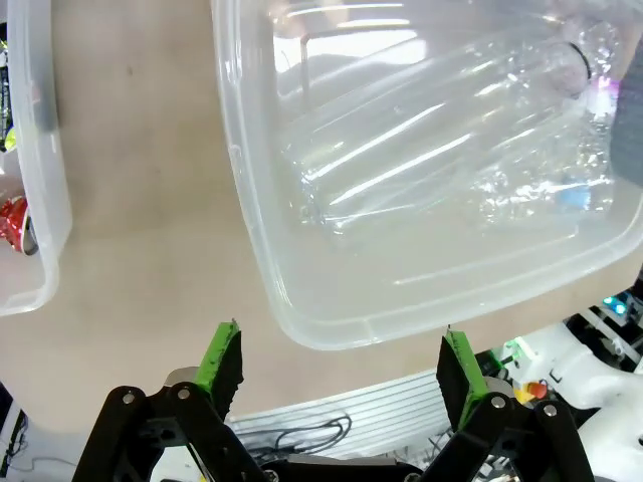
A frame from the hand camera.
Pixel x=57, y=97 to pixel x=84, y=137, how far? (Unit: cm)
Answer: 4.6 centimeters.
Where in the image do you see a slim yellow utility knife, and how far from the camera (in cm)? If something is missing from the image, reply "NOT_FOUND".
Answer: NOT_FOUND
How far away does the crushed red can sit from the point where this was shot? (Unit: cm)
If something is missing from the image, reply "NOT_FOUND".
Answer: 23.7 centimeters.
